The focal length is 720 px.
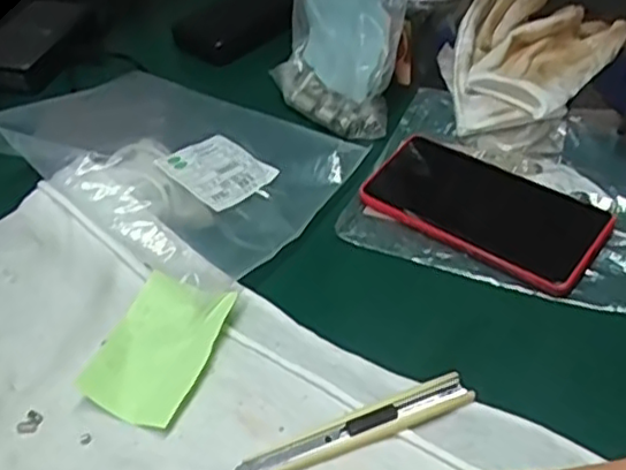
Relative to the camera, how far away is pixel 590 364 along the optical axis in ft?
1.512

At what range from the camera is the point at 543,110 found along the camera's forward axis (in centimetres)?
54.7

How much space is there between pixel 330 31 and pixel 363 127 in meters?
0.092

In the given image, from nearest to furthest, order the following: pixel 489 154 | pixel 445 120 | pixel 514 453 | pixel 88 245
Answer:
pixel 514 453 → pixel 88 245 → pixel 489 154 → pixel 445 120

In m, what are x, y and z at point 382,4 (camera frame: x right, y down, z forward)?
(0.054, -0.180, 0.564)

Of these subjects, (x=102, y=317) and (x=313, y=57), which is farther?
(x=313, y=57)

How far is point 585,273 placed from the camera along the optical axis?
1.536 ft

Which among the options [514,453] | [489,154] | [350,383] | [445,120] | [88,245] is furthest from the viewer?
[445,120]

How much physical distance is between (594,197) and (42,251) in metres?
0.371

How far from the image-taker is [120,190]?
1.599 ft

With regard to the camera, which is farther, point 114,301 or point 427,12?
point 427,12

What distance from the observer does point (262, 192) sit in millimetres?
536

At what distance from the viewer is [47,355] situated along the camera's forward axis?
435 mm

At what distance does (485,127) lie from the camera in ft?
1.878

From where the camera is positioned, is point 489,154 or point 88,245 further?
point 489,154

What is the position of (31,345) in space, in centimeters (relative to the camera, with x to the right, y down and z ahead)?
(-16.8, 6.6, 43.7)

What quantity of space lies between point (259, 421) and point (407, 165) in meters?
0.370

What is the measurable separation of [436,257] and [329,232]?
0.075 metres

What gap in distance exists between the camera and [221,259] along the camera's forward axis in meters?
0.484

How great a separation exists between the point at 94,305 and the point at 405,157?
0.355 m

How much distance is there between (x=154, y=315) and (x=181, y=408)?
67mm

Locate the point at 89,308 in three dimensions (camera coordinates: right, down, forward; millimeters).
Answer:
(-139, 45, 452)

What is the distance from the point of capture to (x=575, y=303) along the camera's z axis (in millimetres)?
448
